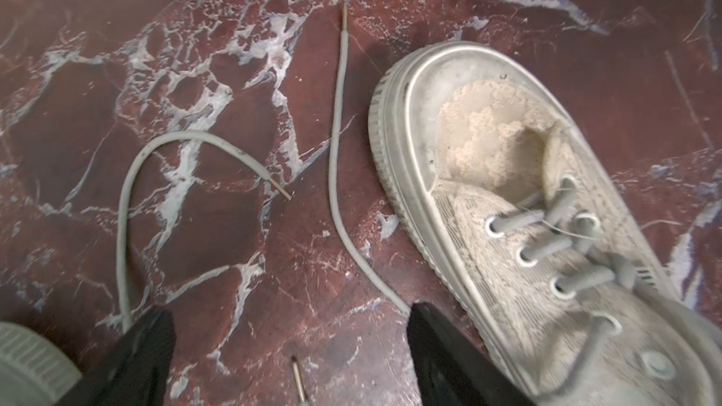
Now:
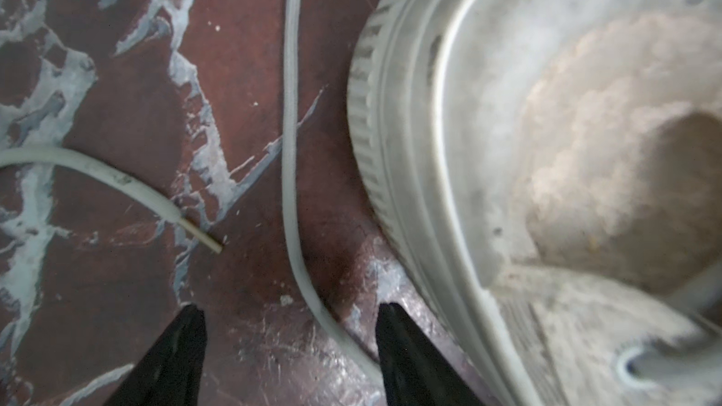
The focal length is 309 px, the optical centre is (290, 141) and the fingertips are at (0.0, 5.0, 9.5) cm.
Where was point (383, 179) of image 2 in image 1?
[384, 149]
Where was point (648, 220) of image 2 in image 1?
[513, 180]
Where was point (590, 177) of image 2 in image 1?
[484, 156]
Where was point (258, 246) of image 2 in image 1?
[312, 199]
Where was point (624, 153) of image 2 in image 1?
[499, 147]
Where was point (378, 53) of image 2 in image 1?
[384, 91]
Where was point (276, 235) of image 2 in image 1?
[323, 193]
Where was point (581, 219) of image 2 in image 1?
[481, 177]
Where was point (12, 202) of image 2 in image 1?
[174, 161]
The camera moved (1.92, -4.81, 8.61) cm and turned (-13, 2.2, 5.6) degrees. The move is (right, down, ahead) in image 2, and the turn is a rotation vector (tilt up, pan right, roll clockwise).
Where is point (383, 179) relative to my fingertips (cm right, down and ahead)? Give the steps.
Match in image 1: (384, 149)
Lens distortion: small
Without the rotation = (384, 149) rotated by (13, -2.2, -5.6) degrees = (370, 70)
Shift in y = 70 - 179 = -109 px
Pixels from centre = 70 - 141 = -71 px
Depth = (focal length * move down - pixels from centre * move ahead) / shift = (309 * (-4.81) - (-71) * 8.61) / (-109) = (-1486.29 - (-611.31)) / (-109) = -874.98 / (-109) = 8.0 cm
Right of the camera = (x - centre x) * depth / focal length = (383 - 290) * 8.0 / 309 = 2.4 cm
Down from the camera = (y - centre y) * depth / focal length = (179 - 141) * 8.0 / 309 = 1.0 cm
Offset = (right, down, depth) - fingertips = (2.4, 1.0, 8.0) - (0.0, 5.0, 9.5) = (2.4, -4.0, -1.5) cm
If I closed now, would that point be between the fingertips? no
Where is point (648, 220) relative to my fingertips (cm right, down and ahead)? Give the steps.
Match in image 1: (513, 180)
Lens distortion: small
Without the rotation = (513, 180) rotated by (13, -2.2, -5.6) degrees = (496, 89)
Shift in x = 496 - 648 = -152 px
Pixels from centre = 496 - 290 = 206 px
Depth = (focal length * move right - pixels from centre * move ahead) / shift = (309 * 1.92 - 206 * 8.61) / (-152) = (593.28 - 1773.66) / (-152) = -1180.38 / (-152) = 7.8 cm
Right of the camera = (x - centre x) * depth / focal length = (648 - 290) * 7.8 / 309 = 9.0 cm
Down from the camera = (y - centre y) * depth / focal length = (220 - 141) * 7.8 / 309 = 2.0 cm
Offset = (right, down, depth) - fingertips = (9.0, 2.0, 7.8) - (0.0, 5.0, 9.5) = (9.0, -3.0, -1.7) cm
If I closed now, would that point be between the fingertips? no
